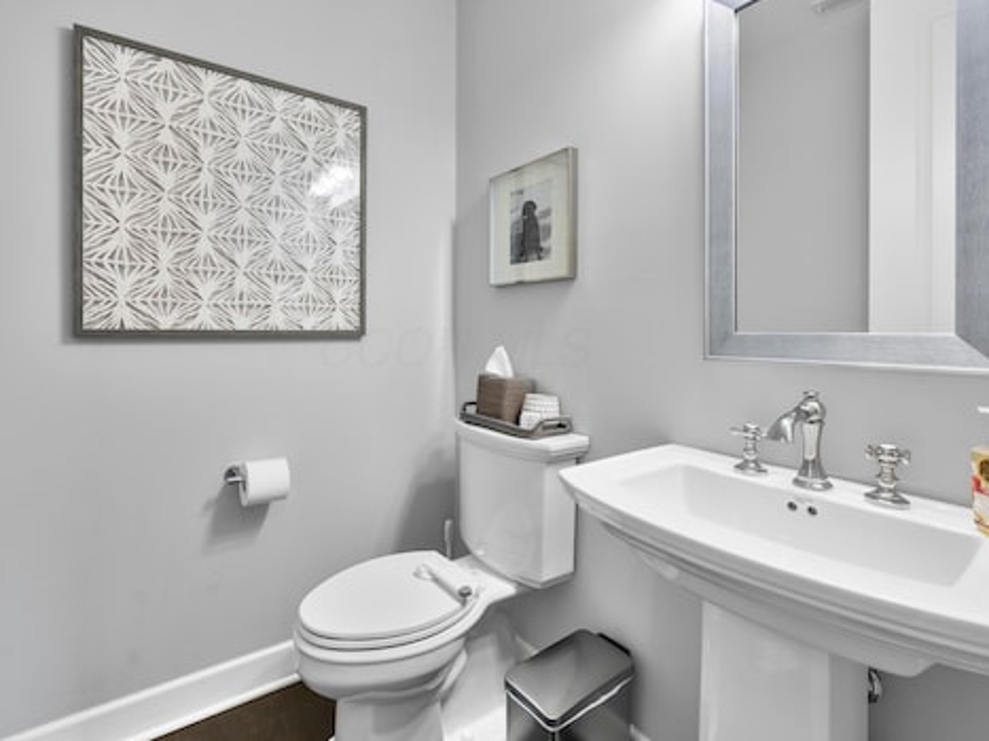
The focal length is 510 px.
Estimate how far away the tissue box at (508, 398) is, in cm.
149.4
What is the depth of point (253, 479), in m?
1.486
